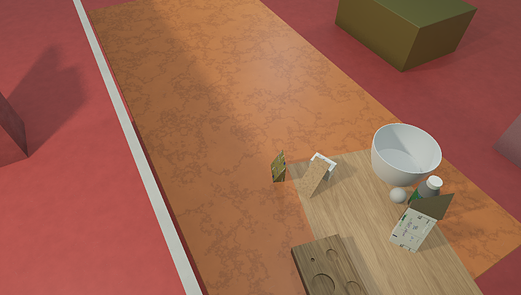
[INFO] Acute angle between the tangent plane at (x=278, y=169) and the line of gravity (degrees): 26°
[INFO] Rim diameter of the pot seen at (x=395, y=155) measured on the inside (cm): 16.3 centimeters
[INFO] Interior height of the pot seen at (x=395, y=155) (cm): 8.3 centimeters
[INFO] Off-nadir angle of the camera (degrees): 40°
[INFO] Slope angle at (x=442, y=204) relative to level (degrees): 78°
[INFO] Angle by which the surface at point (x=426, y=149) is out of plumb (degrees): 12°
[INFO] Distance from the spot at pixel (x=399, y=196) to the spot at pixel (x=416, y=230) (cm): 10.2 centimeters
